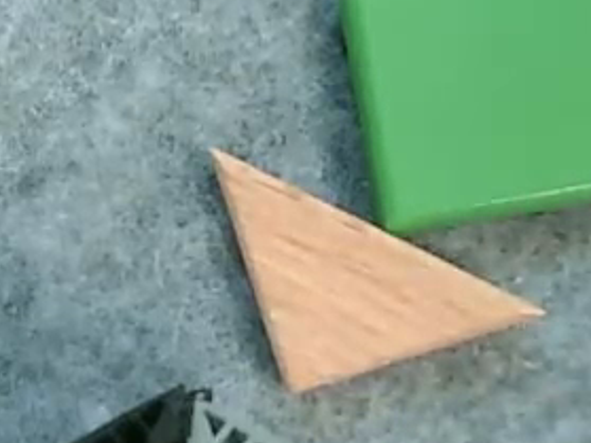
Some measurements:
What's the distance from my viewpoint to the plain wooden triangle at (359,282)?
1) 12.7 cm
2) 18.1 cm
1
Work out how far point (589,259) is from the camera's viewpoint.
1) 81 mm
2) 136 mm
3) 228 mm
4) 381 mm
2
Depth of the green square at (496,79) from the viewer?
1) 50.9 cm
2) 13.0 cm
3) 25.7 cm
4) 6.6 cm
2
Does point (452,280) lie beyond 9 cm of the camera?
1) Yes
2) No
1
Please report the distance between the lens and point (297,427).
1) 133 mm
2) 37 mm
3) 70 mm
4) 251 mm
1
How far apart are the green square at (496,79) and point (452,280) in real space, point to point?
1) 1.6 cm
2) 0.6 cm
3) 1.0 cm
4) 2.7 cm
4
